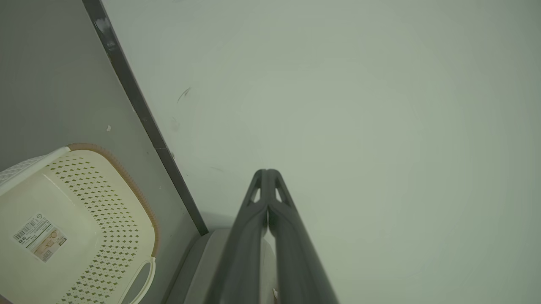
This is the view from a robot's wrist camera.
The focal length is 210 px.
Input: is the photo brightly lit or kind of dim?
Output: it's kind of dim, with a dull greenish cast.
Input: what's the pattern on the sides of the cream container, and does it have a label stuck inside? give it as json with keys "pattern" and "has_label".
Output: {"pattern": "rows of small holes", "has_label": true}
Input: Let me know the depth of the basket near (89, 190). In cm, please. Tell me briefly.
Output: The basket near (89, 190) sits 38.9 cm from the camera.
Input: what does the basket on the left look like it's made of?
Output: it looks like it's made of plastic.
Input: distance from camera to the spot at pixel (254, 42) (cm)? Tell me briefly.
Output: The spot at pixel (254, 42) appears at a camera distance of 44.3 cm.
